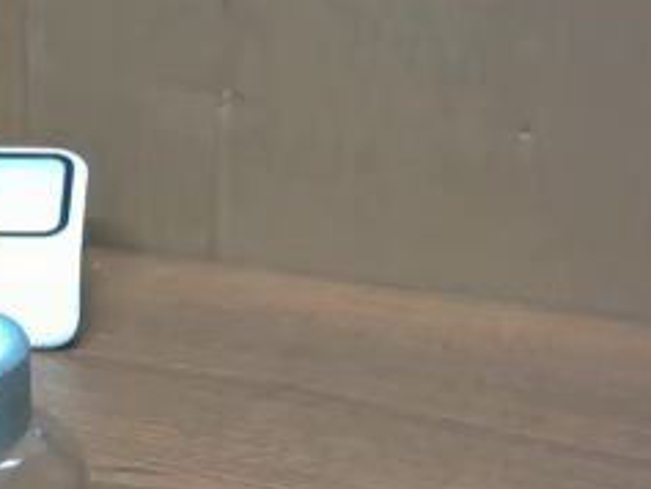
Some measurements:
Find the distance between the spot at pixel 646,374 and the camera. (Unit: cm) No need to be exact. 56 centimetres from the camera.
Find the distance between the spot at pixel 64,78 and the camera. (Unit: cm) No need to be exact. 62 centimetres from the camera.
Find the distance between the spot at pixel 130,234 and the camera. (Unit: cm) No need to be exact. 66 centimetres from the camera.
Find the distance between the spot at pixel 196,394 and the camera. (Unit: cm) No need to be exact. 48 centimetres from the camera.
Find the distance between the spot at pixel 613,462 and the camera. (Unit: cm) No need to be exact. 47 centimetres from the camera.
